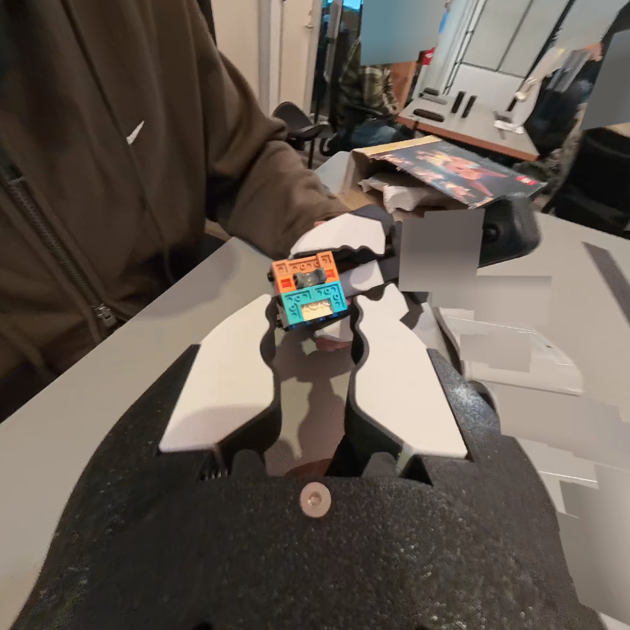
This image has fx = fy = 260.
the opened lego box @ (x=443, y=170)–the assembly @ (x=308, y=293) distance = 469 millimetres
deeper of the point at (x=475, y=42) and the assembly @ (x=308, y=293) = The point at (x=475, y=42)
depth of the opened lego box @ (x=443, y=170) = 463 millimetres
more remote of the point at (x=518, y=249) and the point at (x=178, y=353) = The point at (x=178, y=353)
distant one of the point at (x=138, y=25), the point at (x=570, y=45) = The point at (x=570, y=45)
